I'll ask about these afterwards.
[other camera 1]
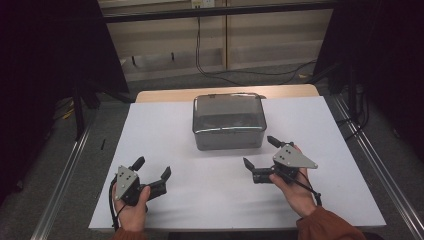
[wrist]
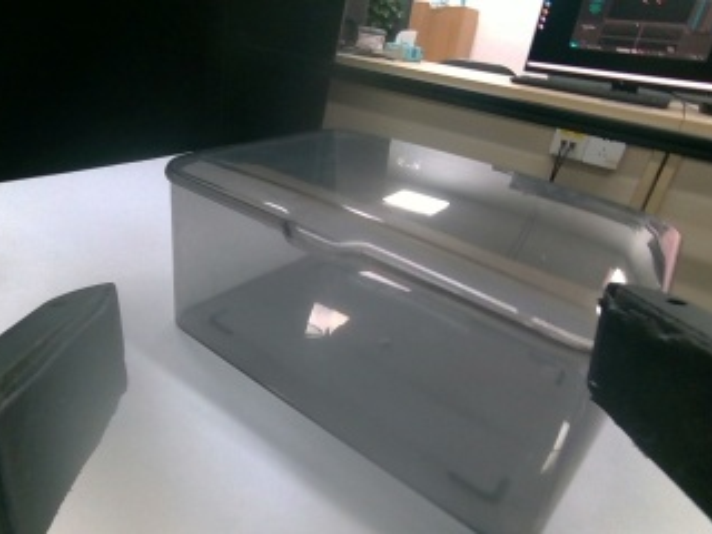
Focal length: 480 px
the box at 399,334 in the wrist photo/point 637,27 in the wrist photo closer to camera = box at 399,334 in the wrist photo
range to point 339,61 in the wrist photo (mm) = 1321
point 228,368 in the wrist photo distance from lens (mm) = 264
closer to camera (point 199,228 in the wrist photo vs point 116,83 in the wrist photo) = point 199,228 in the wrist photo
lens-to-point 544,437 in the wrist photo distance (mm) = 178
